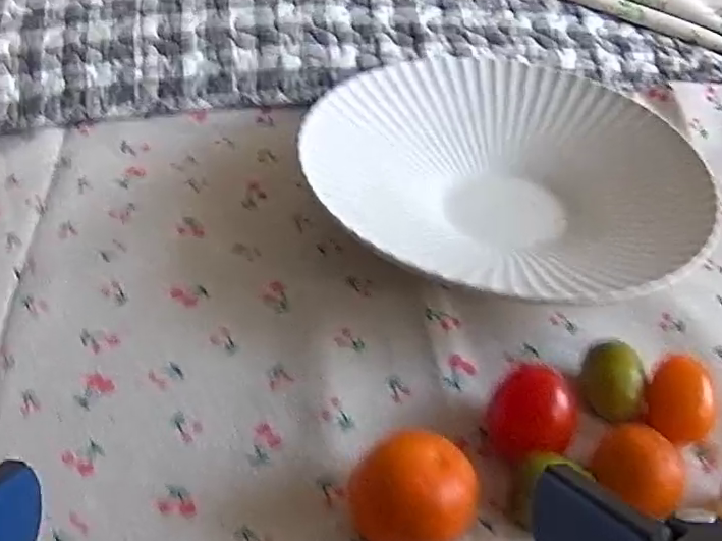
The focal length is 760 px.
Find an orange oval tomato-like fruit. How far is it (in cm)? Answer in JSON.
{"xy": [678, 389], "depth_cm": 26.7}
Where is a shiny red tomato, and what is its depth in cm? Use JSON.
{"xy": [531, 408], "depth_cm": 26.3}
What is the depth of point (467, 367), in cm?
31.3
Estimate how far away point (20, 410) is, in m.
0.303
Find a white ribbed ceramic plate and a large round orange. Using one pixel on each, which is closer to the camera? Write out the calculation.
White ribbed ceramic plate: at (508, 177), depth ≈ 40.7 cm
Large round orange: at (411, 490), depth ≈ 23.4 cm
Comparison: 23.4 < 40.7
Closer to the camera: large round orange
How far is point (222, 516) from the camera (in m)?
0.265
